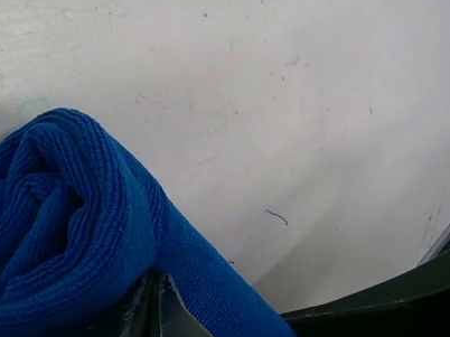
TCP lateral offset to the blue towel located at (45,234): 31 mm left
